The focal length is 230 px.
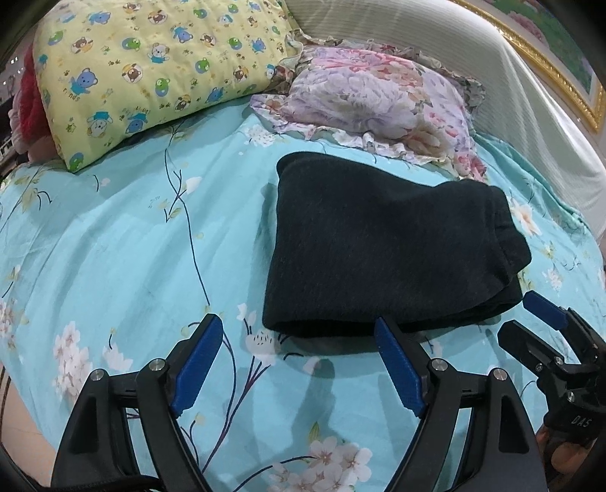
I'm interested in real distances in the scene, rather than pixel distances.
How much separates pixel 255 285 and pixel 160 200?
0.14m

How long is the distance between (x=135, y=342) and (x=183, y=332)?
39mm

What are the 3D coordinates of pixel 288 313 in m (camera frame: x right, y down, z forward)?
(-0.005, 0.031, 0.121)

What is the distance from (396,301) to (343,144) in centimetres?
28.2

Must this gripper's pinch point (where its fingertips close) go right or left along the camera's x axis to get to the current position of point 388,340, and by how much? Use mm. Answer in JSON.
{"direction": "right", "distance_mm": 41}

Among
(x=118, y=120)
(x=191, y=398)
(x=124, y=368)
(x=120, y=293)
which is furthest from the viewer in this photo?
(x=118, y=120)

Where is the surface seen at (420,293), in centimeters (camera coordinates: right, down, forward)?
(7.6, 2.4, 13.0)

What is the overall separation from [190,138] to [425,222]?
0.999ft

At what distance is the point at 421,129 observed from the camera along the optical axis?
318 millimetres

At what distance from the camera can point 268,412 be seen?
0.385ft

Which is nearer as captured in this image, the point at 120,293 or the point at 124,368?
the point at 124,368

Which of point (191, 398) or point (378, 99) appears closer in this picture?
point (191, 398)

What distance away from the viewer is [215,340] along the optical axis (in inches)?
4.16

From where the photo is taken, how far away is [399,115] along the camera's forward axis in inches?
12.34

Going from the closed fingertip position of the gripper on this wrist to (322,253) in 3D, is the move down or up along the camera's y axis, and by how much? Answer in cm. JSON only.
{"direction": "up", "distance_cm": 3.5}

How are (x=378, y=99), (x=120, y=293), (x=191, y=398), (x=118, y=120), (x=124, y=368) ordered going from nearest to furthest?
1. (x=191, y=398)
2. (x=124, y=368)
3. (x=120, y=293)
4. (x=118, y=120)
5. (x=378, y=99)

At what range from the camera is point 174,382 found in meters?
0.06

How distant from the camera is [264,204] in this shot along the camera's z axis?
225mm

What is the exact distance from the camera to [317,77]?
1.058ft

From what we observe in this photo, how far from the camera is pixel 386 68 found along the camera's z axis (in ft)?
1.01

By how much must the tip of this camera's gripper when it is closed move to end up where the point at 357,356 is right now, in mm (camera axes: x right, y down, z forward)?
(41, 36, 16)

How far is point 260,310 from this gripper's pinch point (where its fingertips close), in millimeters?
41

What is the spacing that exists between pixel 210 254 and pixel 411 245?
0.505ft

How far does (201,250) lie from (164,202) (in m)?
0.08

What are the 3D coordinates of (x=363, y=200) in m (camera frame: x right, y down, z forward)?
(0.047, -0.040, 0.163)

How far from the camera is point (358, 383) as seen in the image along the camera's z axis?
0.443 ft

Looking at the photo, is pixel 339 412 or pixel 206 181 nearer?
pixel 339 412
